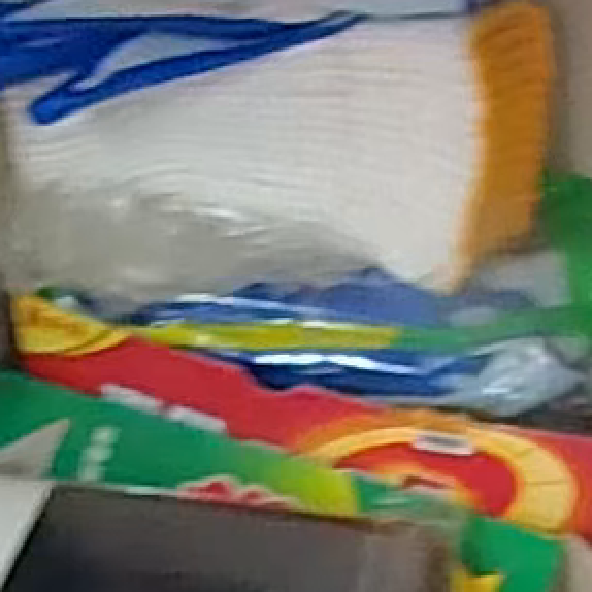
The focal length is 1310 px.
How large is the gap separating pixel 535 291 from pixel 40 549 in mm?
216

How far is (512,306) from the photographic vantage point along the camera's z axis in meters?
0.507

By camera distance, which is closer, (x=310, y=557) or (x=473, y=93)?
(x=473, y=93)

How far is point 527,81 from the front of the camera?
1.630 feet

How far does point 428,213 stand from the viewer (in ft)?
1.600

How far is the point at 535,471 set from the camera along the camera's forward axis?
460 mm

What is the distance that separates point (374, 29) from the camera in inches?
18.40

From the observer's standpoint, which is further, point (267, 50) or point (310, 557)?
point (310, 557)

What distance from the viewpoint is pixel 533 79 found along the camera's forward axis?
0.499 metres

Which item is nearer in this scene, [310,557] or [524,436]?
[524,436]

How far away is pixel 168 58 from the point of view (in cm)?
47.6

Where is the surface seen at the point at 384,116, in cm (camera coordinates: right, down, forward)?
(3.3, -6.6, 47.7)

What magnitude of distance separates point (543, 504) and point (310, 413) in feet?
0.326

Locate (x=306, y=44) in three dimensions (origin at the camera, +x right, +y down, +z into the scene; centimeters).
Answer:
(0.4, -9.2, 47.3)

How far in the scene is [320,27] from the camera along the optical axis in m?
0.478

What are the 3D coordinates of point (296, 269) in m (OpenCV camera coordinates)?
(0.000, -0.010, 0.487)

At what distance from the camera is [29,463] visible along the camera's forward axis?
1.690ft

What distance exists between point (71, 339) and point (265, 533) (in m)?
0.117

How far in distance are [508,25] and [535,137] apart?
5.4 centimetres

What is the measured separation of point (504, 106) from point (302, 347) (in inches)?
4.69
